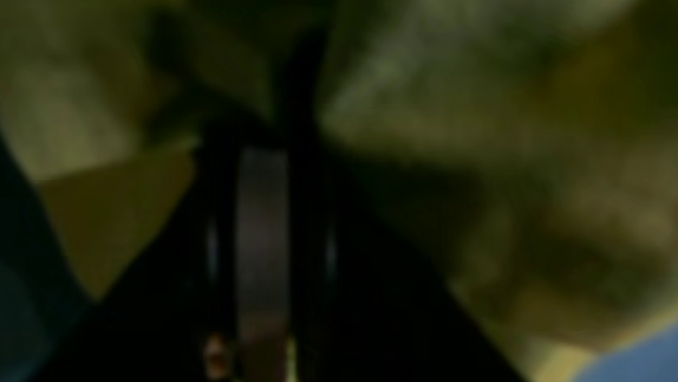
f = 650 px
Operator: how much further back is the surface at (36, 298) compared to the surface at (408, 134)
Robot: 22 millimetres
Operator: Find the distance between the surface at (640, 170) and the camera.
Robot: 131 millimetres
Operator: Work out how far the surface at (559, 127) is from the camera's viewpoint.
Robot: 129 millimetres
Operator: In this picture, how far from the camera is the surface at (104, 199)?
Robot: 126 millimetres
